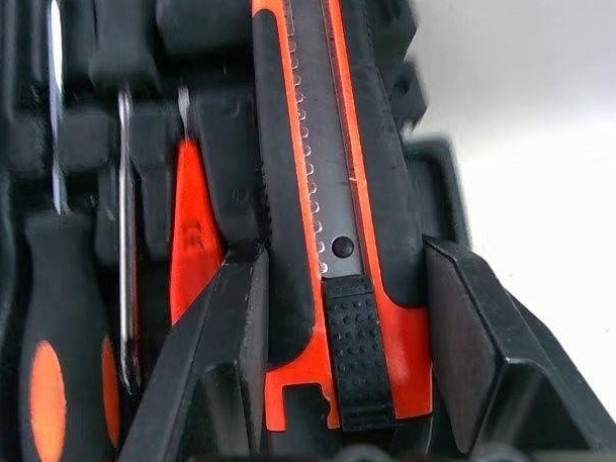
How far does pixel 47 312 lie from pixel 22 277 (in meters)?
0.016

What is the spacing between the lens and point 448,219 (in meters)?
0.102

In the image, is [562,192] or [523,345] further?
[562,192]

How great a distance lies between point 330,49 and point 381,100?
2.0cm

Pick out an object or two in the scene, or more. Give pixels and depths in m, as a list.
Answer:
- orange-black utility knife (331, 188): 0.103 m

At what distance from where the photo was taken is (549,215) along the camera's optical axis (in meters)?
0.138

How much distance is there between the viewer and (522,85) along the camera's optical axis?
0.149m

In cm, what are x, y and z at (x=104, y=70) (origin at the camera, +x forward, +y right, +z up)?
(12.9, -6.6, 5.2)

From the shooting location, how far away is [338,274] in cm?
9.8

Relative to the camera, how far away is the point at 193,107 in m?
0.125

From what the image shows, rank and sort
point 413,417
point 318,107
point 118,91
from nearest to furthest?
1. point 413,417
2. point 318,107
3. point 118,91

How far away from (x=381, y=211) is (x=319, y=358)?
0.038m

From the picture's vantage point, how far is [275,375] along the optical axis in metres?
0.091

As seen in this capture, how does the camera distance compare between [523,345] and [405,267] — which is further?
[405,267]

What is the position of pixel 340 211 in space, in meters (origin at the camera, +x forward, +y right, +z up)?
(0.102, 0.008, 0.005)

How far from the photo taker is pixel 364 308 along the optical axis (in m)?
0.093

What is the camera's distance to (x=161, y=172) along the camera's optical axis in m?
0.122

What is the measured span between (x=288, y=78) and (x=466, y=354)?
82 millimetres
